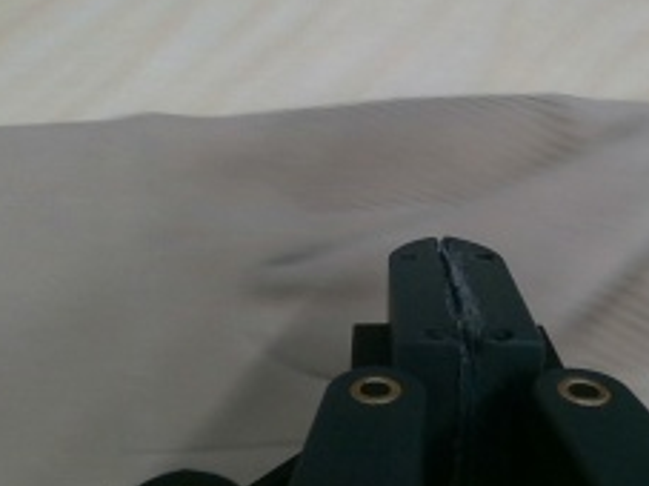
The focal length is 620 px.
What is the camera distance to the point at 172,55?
17.6cm

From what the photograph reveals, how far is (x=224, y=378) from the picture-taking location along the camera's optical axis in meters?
0.134

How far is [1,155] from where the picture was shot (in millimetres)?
161

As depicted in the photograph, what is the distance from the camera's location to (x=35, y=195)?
0.156m

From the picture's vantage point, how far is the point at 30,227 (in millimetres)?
152

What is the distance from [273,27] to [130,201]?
0.217 feet

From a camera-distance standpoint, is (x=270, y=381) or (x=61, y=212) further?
(x=61, y=212)

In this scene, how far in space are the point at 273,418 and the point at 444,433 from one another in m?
0.059

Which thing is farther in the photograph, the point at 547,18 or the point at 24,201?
the point at 547,18

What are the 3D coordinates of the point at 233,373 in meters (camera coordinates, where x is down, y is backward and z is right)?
(0.028, -0.135, -0.019)

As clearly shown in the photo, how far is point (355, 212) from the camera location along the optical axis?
0.486ft

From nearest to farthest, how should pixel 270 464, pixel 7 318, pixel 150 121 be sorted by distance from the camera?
pixel 270 464, pixel 7 318, pixel 150 121

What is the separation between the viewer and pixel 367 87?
0.558ft

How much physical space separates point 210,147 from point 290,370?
63mm

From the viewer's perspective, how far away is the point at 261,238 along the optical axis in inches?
5.87

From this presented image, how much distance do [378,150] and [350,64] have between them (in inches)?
1.18

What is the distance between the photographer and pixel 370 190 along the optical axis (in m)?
0.155

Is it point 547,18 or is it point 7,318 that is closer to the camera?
point 7,318

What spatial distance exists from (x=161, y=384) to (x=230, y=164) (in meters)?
0.057

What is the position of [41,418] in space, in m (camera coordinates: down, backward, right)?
(0.036, -0.131, -0.057)

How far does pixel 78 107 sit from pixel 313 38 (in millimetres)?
65

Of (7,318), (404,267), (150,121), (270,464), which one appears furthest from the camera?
(150,121)

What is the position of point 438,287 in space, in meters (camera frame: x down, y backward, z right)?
(0.006, -0.089, 0.017)
